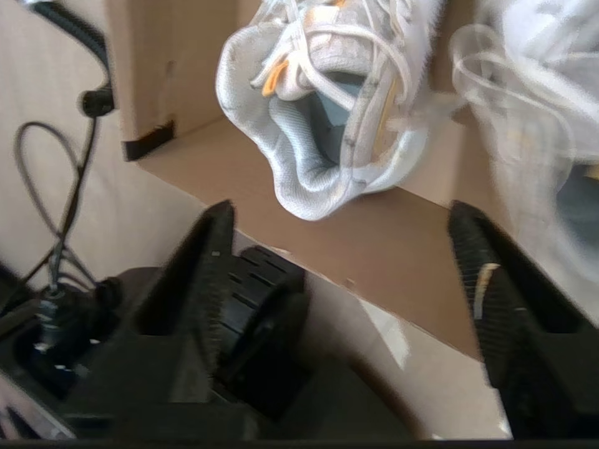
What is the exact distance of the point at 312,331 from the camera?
0.470 metres

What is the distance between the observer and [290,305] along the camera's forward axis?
394 millimetres

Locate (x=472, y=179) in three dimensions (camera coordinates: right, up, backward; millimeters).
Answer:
(120, 31, -277)

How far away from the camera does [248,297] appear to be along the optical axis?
36.3 centimetres

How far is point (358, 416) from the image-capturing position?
1.313 ft

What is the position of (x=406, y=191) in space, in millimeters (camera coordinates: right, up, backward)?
(82, 25, -307)

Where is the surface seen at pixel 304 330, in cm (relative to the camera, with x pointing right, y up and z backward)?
(0.6, -12.4, -47.3)

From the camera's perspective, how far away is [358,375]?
1.512 ft

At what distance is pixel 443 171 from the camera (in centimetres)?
28.5

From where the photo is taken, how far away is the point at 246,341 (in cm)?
35.8

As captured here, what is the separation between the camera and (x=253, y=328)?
361mm

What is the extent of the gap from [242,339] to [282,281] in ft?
0.210

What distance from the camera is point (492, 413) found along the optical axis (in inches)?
15.40
